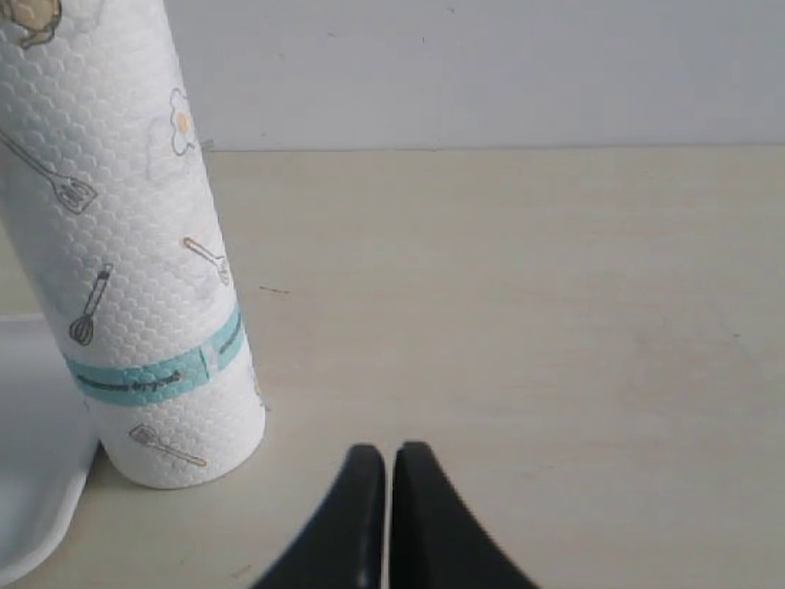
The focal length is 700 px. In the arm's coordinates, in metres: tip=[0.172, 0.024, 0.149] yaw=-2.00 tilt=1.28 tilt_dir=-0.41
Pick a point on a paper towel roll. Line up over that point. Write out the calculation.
Paper towel roll: pixel (63, 83)
Going straight down, the gripper lands: below the picture
Offset right in the picture ≈ -0.104 m
Offset up in the picture ≈ 0.151 m
Picture right, in the arm's axes = (cos(yaw), sin(yaw)) = (cos(-2.00), sin(-2.00)) = (-0.416, -0.909)
Picture up, in the arm's axes = (-sin(yaw), cos(yaw)) = (0.909, -0.416)
Move = offset right × picture right + offset up × picture up = -0.104 × (-0.416, -0.909) + 0.151 × (0.909, -0.416) = (0.181, 0.032) m
New position = tip + move = (0.172, 0.024) + (0.181, 0.032) = (0.353, 0.056) m
Distance to move = √(0.181² + 0.032²) = 0.184 m
Lined up before the move (within 0.02 m)? 0.184 ≥ 0.02, so no
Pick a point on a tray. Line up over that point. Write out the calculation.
Tray: pixel (16, 439)
Going straight down, the gripper lands: below the picture
Offset right in the picture ≈ -0.207 m
Offset up in the picture ≈ 0.183 m
Picture right, in the arm's axes = (cos(yaw), sin(yaw)) = (cos(-2.00), sin(-2.00)) = (-0.416, -0.909)
Picture up, in the arm's axes = (-sin(yaw), cos(yaw)) = (0.909, -0.416)
Move = offset right × picture right + offset up × picture up = -0.207 × (-0.416, -0.909) + 0.183 × (0.909, -0.416) = (0.252, 0.112) m
New position = tip + move = (0.172, 0.024) + (0.252, 0.112) = (0.424, 0.136) m
Distance to move = √(0.252² + 0.112²) = 0.276 m
Lined up before the move (within 0.02 m)? 0.276 ≥ 0.02, so no
